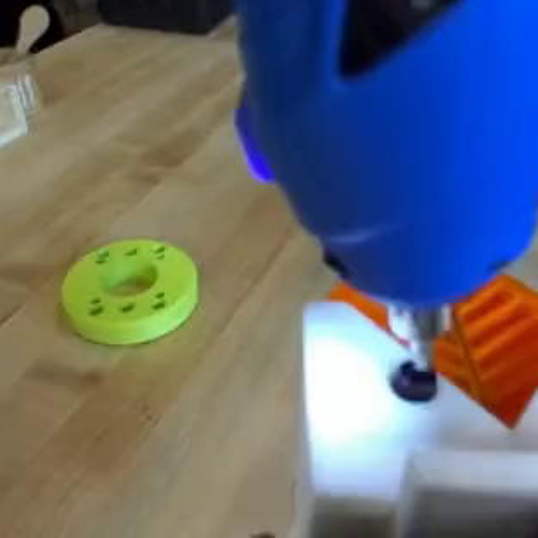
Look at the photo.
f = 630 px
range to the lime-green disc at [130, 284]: 43.2cm
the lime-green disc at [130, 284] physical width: 8.8cm
